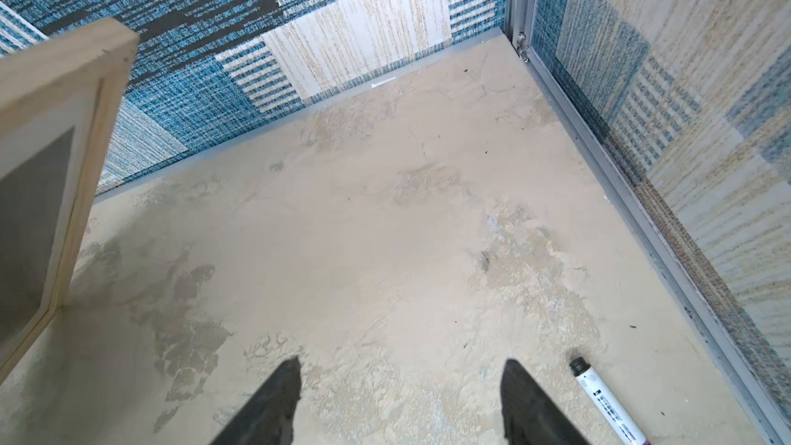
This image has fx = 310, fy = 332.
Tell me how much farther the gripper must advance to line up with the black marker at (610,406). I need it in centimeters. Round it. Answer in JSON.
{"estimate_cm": 9}
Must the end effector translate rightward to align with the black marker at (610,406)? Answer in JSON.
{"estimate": true}
